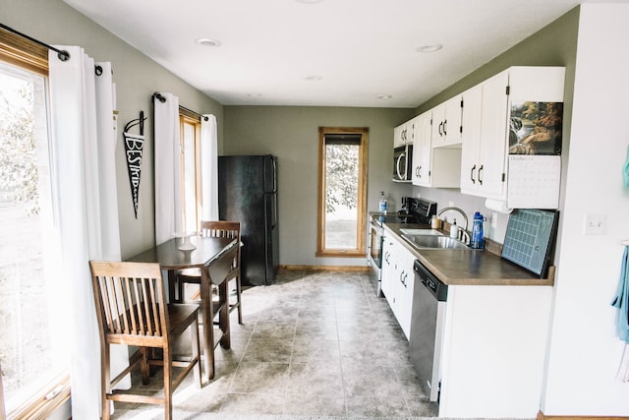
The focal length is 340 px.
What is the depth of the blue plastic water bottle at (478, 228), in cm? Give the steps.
Endpoints: (477, 211), (477, 249)
Physical span ~ 31.1 cm
Span in pixels = 249 - 211 = 38 px
Distance from the camera = focal length * physical span / span in pixels = 340 * 31.1 / 38 = 278.3 cm
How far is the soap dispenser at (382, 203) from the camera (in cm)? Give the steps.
Endpoints: (383, 191), (383, 212)
Physical span ~ 31.0 cm
Span in pixels = 212 - 191 = 21 px
Distance from the camera = focal length * physical span / span in pixels = 340 * 31.0 / 21 = 501.9 cm
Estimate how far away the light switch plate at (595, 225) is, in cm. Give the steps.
Endpoints: (584, 224), (606, 224)
Physical span ~ 12.8 cm
Span in pixels = 606 - 584 = 22 px
Distance from the camera = focal length * physical span / span in pixels = 340 * 12.8 / 22 = 197.8 cm
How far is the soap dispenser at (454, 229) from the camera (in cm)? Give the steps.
Endpoints: (455, 218), (453, 238)
Physical span ~ 19.5 cm
Span in pixels = sqrt((455 - 453)**2 + (238 - 218)**2) = 20 px
Distance from the camera = focal length * physical span / span in pixels = 340 * 19.5 / 20 = 331.5 cm
